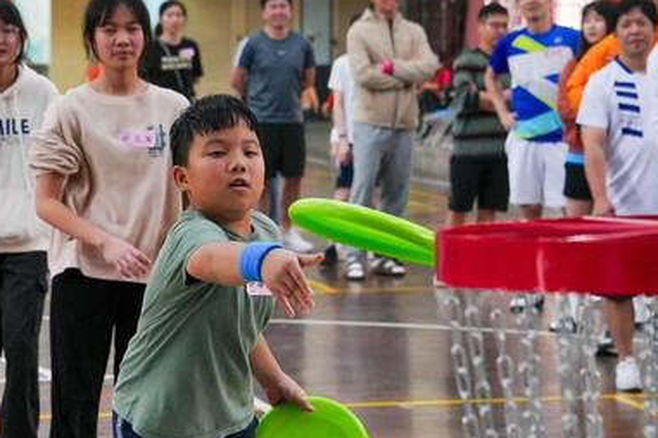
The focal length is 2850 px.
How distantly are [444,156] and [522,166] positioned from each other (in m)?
18.3

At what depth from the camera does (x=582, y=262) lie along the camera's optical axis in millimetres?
4140

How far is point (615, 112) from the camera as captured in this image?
46.9ft

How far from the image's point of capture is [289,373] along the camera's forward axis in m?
15.1

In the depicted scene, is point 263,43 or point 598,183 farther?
point 263,43

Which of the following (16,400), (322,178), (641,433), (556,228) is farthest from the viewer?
(322,178)

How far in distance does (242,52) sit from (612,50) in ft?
23.9

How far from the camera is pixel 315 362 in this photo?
15604mm

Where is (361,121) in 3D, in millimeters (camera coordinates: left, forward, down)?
(-238, 20686, -707)

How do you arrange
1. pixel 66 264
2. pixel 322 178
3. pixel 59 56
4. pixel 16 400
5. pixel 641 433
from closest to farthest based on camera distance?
pixel 66 264
pixel 16 400
pixel 641 433
pixel 322 178
pixel 59 56

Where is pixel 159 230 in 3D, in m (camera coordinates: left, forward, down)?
(0.53, 8.87, 0.03)

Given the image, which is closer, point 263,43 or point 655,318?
point 655,318

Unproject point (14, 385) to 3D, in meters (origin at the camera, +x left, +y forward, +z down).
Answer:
(1.18, 10.67, 0.62)

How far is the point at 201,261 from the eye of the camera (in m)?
6.03

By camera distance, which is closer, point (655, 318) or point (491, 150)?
point (655, 318)

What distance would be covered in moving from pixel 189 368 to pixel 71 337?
2520 mm

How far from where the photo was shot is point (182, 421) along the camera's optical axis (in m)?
6.52

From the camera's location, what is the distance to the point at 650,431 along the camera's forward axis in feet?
14.3

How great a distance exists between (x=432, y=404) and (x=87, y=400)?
16.3ft

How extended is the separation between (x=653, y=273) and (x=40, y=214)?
4779 mm

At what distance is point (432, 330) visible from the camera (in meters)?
17.4

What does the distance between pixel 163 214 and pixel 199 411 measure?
2.42m

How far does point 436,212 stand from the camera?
93.9ft
